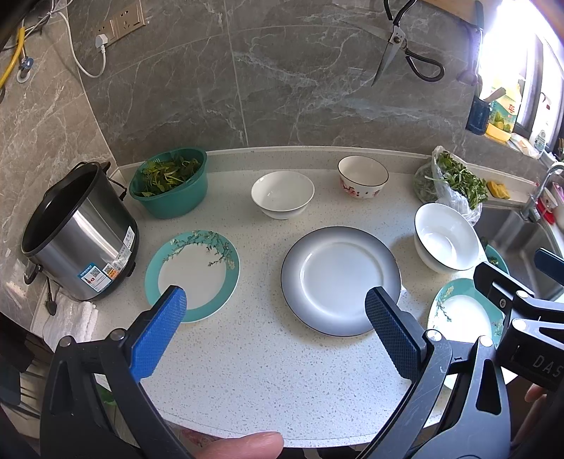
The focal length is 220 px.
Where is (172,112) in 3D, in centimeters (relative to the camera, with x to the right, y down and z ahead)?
(-29.0, -31.6, 49.6)

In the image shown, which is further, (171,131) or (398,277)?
(171,131)

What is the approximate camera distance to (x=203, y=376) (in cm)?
28.4

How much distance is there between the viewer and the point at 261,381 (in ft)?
0.919

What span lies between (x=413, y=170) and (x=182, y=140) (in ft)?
2.346

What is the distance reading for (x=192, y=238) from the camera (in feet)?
1.494

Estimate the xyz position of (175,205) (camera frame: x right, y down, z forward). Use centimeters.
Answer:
(-23.9, -4.9, 47.5)

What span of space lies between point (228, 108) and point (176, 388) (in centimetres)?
62.5

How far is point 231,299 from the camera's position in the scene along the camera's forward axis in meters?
0.376

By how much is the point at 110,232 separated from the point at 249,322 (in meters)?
0.326

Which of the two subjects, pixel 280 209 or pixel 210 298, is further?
pixel 280 209

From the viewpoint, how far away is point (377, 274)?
38.8 cm

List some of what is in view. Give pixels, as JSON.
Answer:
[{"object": "rice cooker", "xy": [79, 240]}]

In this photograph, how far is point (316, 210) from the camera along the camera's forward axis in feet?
1.664

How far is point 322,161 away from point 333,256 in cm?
28.8

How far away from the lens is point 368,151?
1.817 ft

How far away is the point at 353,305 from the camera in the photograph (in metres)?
0.354
